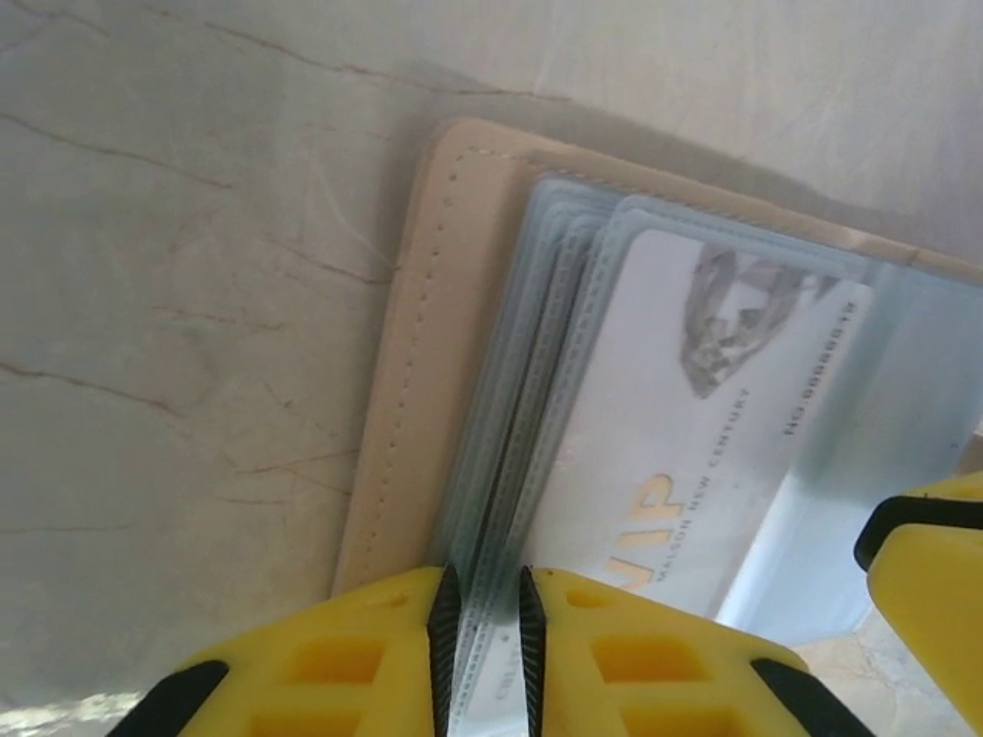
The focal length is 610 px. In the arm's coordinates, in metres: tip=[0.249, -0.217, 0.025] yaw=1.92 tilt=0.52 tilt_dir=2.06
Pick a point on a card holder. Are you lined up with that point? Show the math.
Card holder: at (423, 353)
Going straight down, the gripper lands at: (487, 597)
Offset right in the picture ≈ -0.006 m
Offset up in the picture ≈ 0.039 m
Picture right, in the arm's axes = (cos(yaw), sin(yaw)) = (cos(1.92), sin(1.92)) = (-0.342, 0.940)
Picture up, in the arm's axes = (-sin(yaw), cos(yaw)) = (-0.940, -0.342)
Move = offset right × picture right + offset up × picture up = -0.006 × (-0.342, 0.940) + 0.039 × (-0.940, -0.342) = (-0.035, -0.019) m
Target = tip + move = (0.249, -0.217) + (-0.035, -0.019) = (0.214, -0.236) m
Distance to move = √((-0.035)² + (-0.019)²) = 0.040 m
Lined up (within 0.02 m)? 0.040 ≥ 0.02, so no
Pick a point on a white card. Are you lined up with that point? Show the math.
White card: at (699, 438)
Going straight down, the gripper lands at: (487, 597)
Offset right in the picture ≈ 0.036 m
Offset up in the picture ≈ 0.021 m
Picture right, in the arm's axes = (cos(yaw), sin(yaw)) = (cos(1.92), sin(1.92)) = (-0.342, 0.940)
Picture up, in the arm's axes = (-sin(yaw), cos(yaw)) = (-0.940, -0.342)
Move = offset right × picture right + offset up × picture up = 0.036 × (-0.342, 0.940) + 0.021 × (-0.940, -0.342) = (-0.032, 0.027) m
Target = tip + move = (0.249, -0.217) + (-0.032, 0.027) = (0.217, -0.190) m
Distance to move = √((-0.032)² + 0.027²) = 0.042 m
Lined up (within 0.02 m)? 0.042 ≥ 0.02, so no
